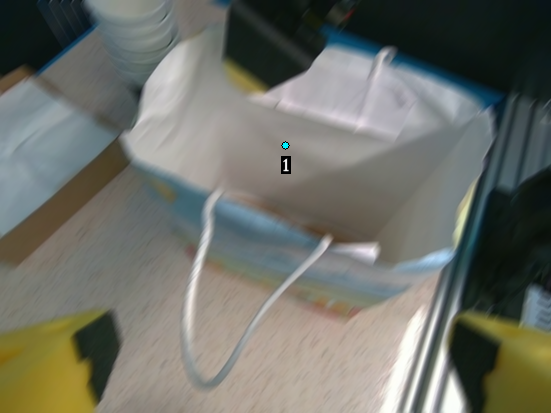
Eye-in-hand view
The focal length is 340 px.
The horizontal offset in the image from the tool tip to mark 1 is 0.4 centimetres to the right.
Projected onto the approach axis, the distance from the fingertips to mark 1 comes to 26.0 centimetres.
